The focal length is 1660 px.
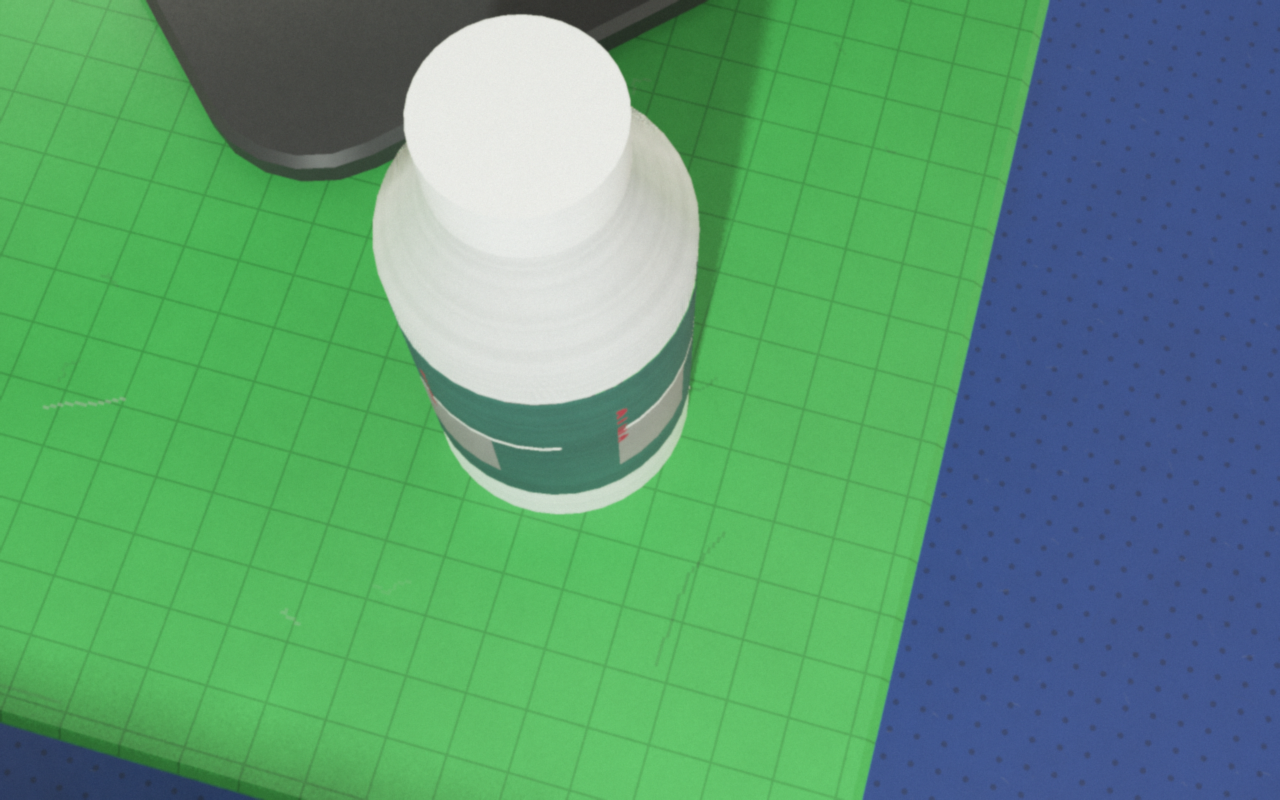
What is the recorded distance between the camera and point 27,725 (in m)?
0.313

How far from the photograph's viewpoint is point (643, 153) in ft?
0.788

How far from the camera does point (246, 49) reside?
0.344 meters

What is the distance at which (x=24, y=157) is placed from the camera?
13.69 inches

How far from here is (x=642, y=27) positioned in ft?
1.151

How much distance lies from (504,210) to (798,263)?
0.134 meters

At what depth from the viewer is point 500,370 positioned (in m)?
0.245

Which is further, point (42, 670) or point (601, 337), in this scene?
point (42, 670)

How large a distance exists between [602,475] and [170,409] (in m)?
0.092

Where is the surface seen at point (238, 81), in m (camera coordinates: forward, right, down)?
(0.342, -0.083, -0.066)

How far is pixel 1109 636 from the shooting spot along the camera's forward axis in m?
1.021

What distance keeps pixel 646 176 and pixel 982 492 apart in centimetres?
84.4

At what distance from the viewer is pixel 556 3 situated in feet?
1.137

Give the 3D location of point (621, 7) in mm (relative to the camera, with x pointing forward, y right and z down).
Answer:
(346, -4, -82)

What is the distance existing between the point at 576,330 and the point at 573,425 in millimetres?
32

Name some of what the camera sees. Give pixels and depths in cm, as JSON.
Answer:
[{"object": "bottle", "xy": [541, 264], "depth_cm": 23.0}]

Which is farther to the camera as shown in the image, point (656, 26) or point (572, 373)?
point (656, 26)

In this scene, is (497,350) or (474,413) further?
(474,413)
